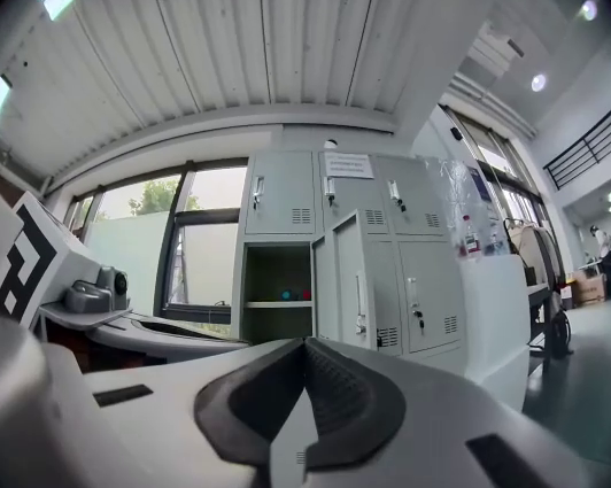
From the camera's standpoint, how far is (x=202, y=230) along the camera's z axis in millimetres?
1476

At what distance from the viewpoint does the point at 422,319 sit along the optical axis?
0.51 m

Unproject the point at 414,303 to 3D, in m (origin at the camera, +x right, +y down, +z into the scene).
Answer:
(0.393, 0.212, 0.545)

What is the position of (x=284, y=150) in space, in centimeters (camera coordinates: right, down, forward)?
(-9.9, -43.6, 75.9)

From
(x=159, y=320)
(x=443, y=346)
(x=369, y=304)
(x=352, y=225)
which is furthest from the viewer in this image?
(x=443, y=346)

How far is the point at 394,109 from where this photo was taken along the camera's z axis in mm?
1422

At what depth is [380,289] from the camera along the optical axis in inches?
22.08

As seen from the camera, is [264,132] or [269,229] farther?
[264,132]

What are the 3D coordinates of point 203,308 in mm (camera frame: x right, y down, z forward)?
(-795, 495, 1186)

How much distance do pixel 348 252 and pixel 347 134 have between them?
1.52m

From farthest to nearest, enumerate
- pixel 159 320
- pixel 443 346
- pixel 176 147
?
pixel 176 147, pixel 443 346, pixel 159 320

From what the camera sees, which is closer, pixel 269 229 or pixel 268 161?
pixel 269 229

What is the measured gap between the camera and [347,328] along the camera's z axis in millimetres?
385

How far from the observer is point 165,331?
109 mm

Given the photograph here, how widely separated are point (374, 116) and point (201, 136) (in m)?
1.70

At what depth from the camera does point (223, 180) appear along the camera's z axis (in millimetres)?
1619

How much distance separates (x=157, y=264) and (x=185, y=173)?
0.96 metres

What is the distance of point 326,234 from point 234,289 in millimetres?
352

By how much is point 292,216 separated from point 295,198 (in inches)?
3.29

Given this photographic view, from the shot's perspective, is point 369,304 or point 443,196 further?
point 443,196

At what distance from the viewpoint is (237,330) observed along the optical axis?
502 millimetres

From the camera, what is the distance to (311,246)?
1.980 feet

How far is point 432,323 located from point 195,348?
0.73 meters
